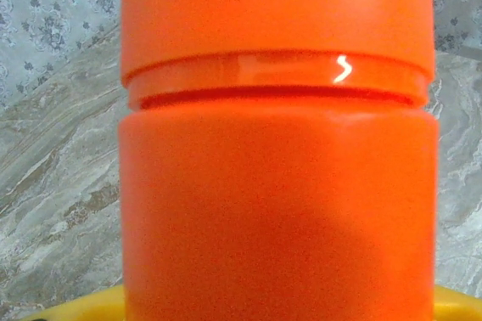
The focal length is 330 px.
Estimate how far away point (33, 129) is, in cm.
42.1
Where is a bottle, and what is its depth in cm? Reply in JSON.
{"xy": [280, 198], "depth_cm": 4.6}
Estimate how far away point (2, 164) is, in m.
0.388
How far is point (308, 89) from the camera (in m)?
0.047
